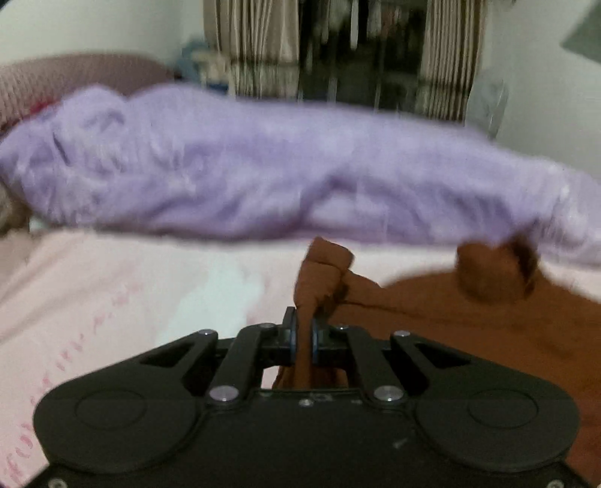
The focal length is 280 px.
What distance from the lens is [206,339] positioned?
0.289 feet

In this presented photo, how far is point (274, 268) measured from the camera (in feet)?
1.135

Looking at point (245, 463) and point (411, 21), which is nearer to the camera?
point (245, 463)

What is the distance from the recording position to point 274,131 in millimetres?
611

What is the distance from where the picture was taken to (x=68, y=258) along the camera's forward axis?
1.048 ft

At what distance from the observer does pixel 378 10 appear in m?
1.976

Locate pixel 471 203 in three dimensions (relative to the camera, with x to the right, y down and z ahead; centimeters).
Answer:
(27.9, -6.9, 41.4)

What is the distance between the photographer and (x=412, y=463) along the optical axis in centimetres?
3.6

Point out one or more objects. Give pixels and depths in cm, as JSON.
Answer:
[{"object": "bulky lilac duvet", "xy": [244, 169], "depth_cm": 46.7}, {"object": "brown garment", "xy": [470, 319], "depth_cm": 24.0}]

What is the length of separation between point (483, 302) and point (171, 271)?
0.377m

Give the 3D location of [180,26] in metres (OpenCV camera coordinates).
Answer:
(-1.100, -1.889, 1.680)

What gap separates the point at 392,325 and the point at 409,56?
10.281ft

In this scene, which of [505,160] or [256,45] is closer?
[505,160]

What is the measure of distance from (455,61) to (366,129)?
1991mm

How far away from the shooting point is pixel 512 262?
0.295m

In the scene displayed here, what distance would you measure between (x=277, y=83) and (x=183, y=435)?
227.5cm

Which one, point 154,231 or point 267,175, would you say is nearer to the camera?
point 154,231

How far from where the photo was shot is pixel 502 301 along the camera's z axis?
261mm
